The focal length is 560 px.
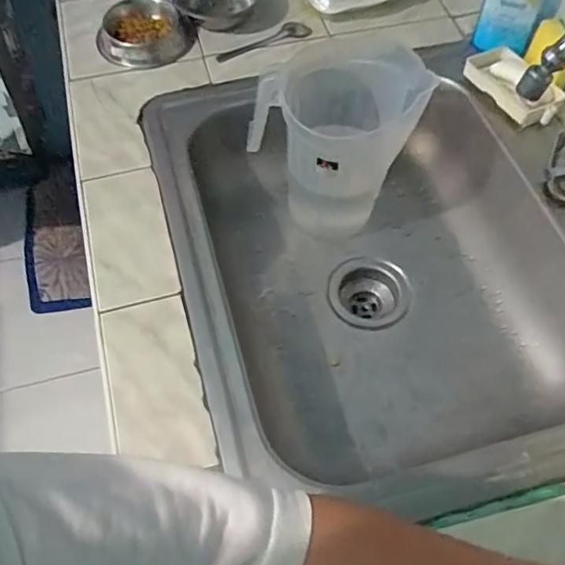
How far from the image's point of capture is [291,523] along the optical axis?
0.859ft

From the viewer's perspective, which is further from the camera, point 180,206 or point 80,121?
point 80,121

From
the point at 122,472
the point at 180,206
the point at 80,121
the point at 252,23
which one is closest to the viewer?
the point at 122,472

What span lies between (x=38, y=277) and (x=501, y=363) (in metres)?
1.179

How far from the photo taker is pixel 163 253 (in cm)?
64.9

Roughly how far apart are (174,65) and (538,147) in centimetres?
52.5

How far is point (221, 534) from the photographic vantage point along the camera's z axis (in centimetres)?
25.8

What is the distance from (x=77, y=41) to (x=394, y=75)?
19.05 inches

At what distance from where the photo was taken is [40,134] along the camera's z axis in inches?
45.70

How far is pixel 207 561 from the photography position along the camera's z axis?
24.9cm

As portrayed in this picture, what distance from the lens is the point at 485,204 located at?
2.604 feet

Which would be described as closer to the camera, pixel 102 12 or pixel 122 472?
pixel 122 472

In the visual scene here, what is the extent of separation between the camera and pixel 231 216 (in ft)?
2.701

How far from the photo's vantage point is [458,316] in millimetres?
740

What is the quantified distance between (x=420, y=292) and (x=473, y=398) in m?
0.161

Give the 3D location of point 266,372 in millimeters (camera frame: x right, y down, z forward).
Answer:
(-20, 115, 708)

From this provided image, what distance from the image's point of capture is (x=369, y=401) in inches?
27.39

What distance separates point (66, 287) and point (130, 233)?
2.825 feet

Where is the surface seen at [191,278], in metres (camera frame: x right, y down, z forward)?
(-0.103, -0.005, 0.632)

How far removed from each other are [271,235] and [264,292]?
9.3 cm

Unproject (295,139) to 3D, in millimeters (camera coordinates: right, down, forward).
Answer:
(15, -170, 671)

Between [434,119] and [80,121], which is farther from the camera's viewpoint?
[434,119]

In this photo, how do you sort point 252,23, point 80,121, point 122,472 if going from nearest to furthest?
point 122,472
point 80,121
point 252,23
